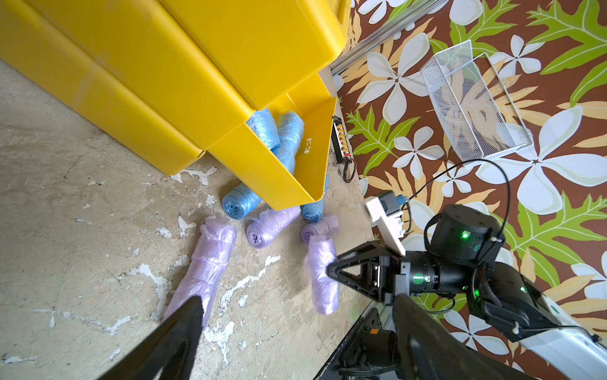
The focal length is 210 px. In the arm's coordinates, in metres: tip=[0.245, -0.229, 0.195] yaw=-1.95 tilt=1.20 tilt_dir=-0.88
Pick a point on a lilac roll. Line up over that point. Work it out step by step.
Lilac roll: at (321, 255)
Where the gripper would land: (147, 306)
Offset right in the picture ≈ 0.188 m
Offset up in the picture ≈ 0.063 m
Picture right, in the arm's axes = (cos(yaw), sin(yaw)) = (cos(-1.95), sin(-1.95)) = (-0.370, -0.929)
Picture up, in the arm's axes = (-sin(yaw), cos(yaw)) = (0.929, -0.370)
Move = offset right × picture right + offset up × picture up = 0.188 × (-0.370, -0.929) + 0.063 × (0.929, -0.370) = (-0.011, -0.198) m
Goal = tip + move = (0.245, -0.229) + (-0.011, -0.198) = (0.234, -0.427) m
Length of the move = √((-0.011)² + (-0.198)²) = 0.198 m
Lined up to begin with (within 0.02 m)? 0.198 ≥ 0.02, so no
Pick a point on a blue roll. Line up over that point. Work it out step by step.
Blue roll: at (313, 210)
Where the gripper would land: (147, 306)
Offset right in the picture ≈ 0.220 m
Offset up in the picture ≈ 0.149 m
Picture right, in the arm's axes = (cos(yaw), sin(yaw)) = (cos(-1.95), sin(-1.95)) = (-0.370, -0.929)
Picture up, in the arm's axes = (-sin(yaw), cos(yaw)) = (0.929, -0.370)
Move = offset right × picture right + offset up × picture up = 0.220 × (-0.370, -0.929) + 0.149 × (0.929, -0.370) = (0.057, -0.260) m
Goal = tip + move = (0.245, -0.229) + (0.057, -0.260) = (0.302, -0.489) m
Length of the move = √(0.057² + (-0.260)²) = 0.266 m
Lined up to begin with (within 0.02 m)? 0.266 ≥ 0.02, so no
